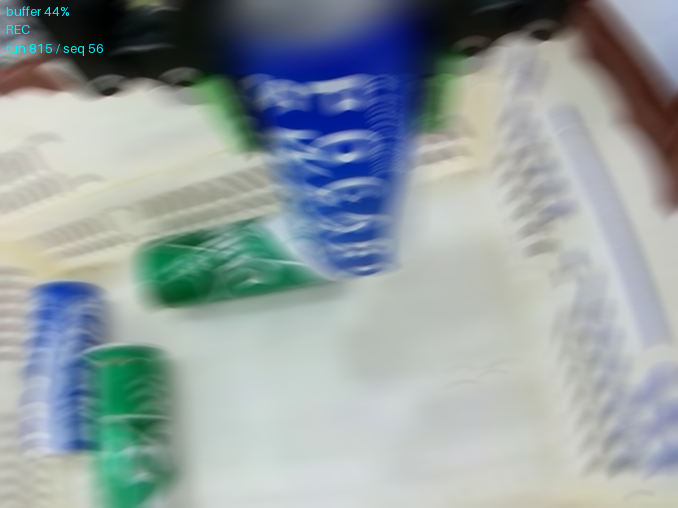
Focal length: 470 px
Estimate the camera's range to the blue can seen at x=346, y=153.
About 130mm

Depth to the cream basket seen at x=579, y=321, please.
About 197mm

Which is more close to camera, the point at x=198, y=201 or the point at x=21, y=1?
The point at x=21, y=1

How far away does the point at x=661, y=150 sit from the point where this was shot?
About 102mm

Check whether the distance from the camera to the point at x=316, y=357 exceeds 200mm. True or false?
True

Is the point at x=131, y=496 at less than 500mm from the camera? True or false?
True

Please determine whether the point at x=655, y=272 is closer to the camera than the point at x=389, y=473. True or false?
True

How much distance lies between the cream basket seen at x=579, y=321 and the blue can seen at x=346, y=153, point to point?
About 140mm

